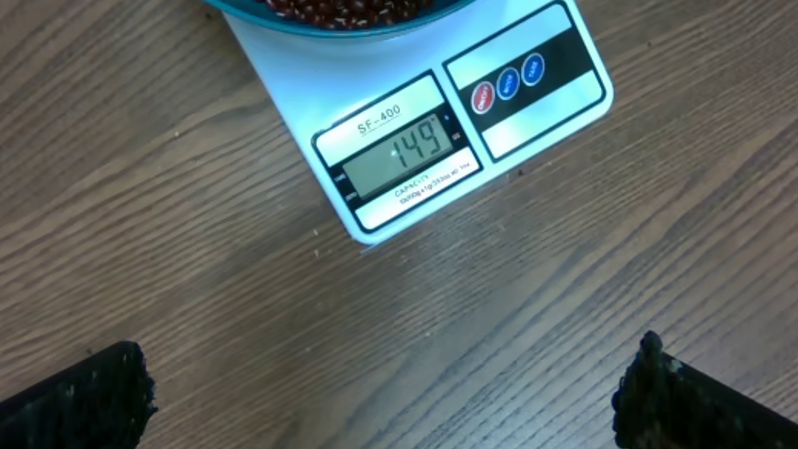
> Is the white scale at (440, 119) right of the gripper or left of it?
right
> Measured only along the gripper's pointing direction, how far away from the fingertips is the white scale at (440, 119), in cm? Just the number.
16.4
